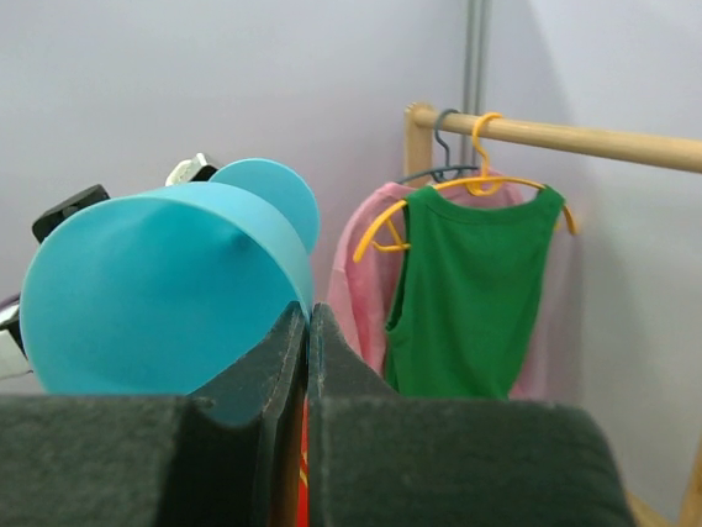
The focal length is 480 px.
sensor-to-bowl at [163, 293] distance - 16.4cm
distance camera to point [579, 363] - 82.7cm
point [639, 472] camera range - 75.8cm
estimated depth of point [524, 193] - 76.5cm
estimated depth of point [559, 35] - 74.2cm
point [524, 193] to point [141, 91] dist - 60.7cm
